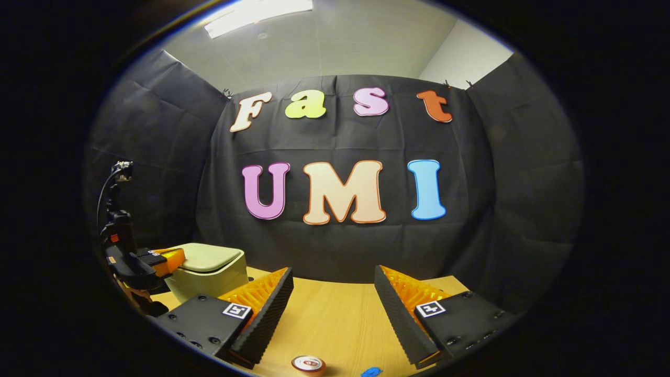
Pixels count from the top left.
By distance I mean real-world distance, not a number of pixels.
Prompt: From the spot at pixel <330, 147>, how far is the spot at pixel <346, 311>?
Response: 79.0cm

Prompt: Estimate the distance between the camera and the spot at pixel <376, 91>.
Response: 77.8cm

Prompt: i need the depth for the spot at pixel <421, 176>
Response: 68.4cm

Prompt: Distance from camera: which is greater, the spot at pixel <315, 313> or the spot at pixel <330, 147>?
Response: the spot at pixel <330, 147>

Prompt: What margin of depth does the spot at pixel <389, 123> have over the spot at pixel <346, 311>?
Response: 29.9cm

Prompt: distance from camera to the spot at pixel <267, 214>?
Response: 74.9cm

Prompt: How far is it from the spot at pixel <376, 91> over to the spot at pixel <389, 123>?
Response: 27.2cm

